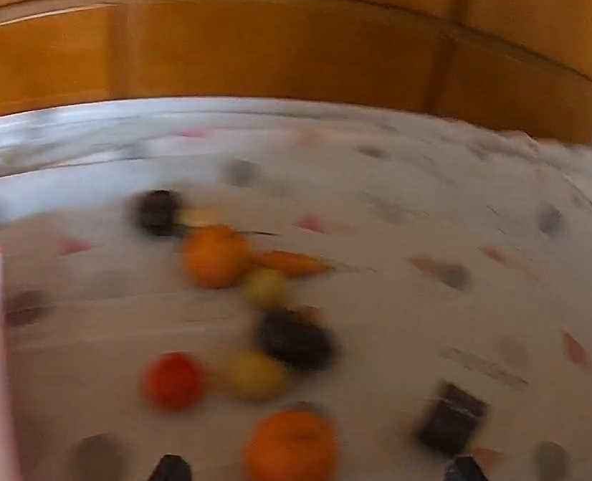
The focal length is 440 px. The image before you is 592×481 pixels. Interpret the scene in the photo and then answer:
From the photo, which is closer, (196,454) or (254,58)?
(196,454)

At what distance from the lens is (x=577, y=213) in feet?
1.349

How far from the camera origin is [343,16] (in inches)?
19.08

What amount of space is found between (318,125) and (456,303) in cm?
27.4

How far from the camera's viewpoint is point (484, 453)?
210 millimetres

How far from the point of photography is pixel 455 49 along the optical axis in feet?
1.774

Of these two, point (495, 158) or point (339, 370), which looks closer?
point (339, 370)

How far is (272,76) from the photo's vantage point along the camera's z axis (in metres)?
0.511

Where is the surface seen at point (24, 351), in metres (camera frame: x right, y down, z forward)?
(-0.160, 0.056, 0.217)

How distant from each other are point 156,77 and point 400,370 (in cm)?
41.6

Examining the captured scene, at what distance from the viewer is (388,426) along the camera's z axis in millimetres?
219

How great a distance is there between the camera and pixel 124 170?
0.361 metres

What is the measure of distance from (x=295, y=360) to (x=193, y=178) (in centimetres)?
22.0

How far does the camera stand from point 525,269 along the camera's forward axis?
14.75 inches

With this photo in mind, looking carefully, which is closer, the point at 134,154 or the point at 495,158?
the point at 134,154

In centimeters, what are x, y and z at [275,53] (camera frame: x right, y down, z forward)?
(-2.6, -22.7, 49.5)

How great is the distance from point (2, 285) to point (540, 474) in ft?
1.205

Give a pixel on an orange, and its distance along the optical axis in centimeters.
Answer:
(289, 454), 16.7 centimeters
